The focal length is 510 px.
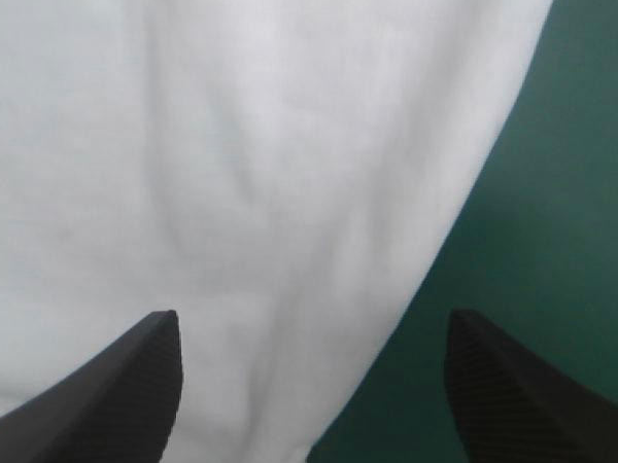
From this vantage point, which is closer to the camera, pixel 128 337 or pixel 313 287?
pixel 128 337

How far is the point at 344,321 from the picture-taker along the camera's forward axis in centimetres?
16.9

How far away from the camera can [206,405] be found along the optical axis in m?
0.182

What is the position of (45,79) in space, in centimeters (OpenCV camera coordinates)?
(-8.2, -4.7, 15.7)

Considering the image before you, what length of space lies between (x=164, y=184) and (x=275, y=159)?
0.037m

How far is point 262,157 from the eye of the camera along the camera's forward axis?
0.518 ft

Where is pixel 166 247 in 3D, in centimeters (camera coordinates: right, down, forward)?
(-4.8, 0.5, 17.0)

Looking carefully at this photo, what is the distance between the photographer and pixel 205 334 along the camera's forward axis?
17.6cm

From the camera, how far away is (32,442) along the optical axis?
0.228 ft

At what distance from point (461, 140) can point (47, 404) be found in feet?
0.400

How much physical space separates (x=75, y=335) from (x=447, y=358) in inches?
5.11

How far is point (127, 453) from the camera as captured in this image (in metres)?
0.093

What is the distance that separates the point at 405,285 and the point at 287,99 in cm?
6.9

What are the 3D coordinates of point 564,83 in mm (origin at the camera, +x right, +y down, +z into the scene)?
(71, -41, 141)

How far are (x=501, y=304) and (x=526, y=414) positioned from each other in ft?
0.271

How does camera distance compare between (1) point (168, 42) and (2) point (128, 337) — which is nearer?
(2) point (128, 337)

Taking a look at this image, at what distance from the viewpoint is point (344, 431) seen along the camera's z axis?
181mm

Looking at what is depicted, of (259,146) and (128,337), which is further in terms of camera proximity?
(259,146)

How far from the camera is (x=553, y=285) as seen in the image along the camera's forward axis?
0.158 m

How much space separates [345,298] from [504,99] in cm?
7.7

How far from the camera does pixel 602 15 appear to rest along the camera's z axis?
135 mm
